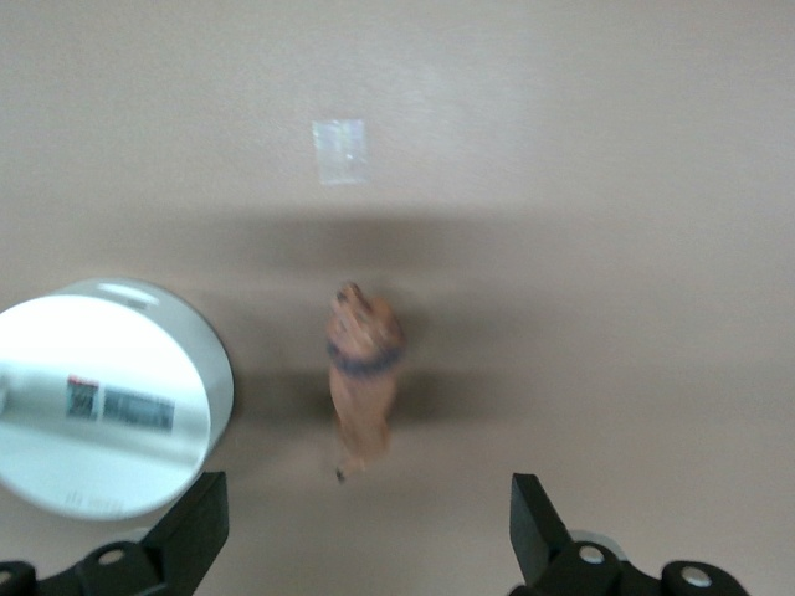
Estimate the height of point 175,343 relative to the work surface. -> 35 millimetres
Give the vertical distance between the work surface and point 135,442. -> 28 millimetres
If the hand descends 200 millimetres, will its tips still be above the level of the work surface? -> no
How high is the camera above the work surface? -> 249 millimetres
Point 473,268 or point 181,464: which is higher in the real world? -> point 181,464
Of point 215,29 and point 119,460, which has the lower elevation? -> point 215,29
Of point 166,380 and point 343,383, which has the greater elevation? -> point 343,383
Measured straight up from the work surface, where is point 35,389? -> 31 millimetres
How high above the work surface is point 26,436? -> 34 millimetres
